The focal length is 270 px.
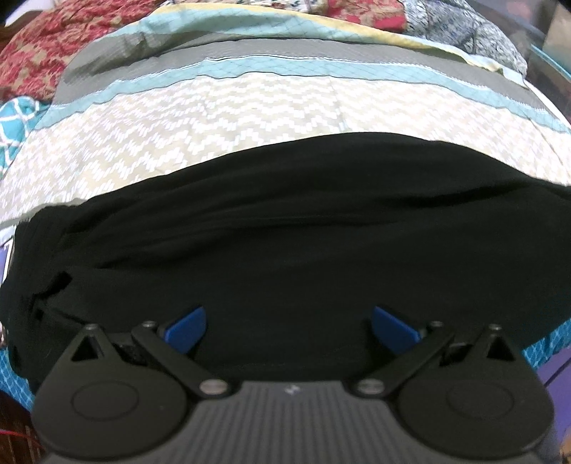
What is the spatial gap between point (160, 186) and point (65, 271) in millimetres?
112

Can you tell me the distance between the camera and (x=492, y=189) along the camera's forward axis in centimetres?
20.7

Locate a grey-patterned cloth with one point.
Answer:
[460,25]

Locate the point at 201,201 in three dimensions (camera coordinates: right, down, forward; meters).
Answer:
(-0.071, -0.034, 0.198)

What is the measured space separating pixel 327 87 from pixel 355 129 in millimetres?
115

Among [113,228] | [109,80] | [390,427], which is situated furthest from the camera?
[109,80]

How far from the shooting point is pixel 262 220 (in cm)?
19.3

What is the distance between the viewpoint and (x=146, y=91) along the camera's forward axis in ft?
1.190

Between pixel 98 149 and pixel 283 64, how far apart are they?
32.7cm

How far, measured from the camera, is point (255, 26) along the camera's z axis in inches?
16.92

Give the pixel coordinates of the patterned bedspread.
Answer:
(200, 118)

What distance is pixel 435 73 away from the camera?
381 millimetres

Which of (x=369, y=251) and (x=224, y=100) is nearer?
(x=369, y=251)

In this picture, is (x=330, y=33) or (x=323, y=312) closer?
(x=323, y=312)

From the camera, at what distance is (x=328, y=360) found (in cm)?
14.5

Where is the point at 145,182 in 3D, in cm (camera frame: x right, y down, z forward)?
(-13.4, -5.7, 21.1)

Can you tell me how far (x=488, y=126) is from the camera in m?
0.302

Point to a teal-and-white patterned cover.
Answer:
[14, 125]

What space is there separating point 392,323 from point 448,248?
115 millimetres

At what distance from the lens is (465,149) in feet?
0.742
